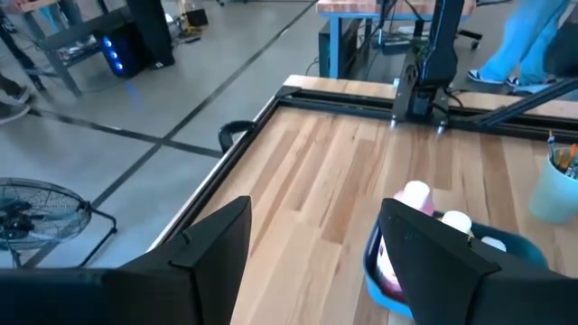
* **nearer to end effector the tray at column 370, row 264 vs the pink bottles at column 415, row 196:** the pink bottles
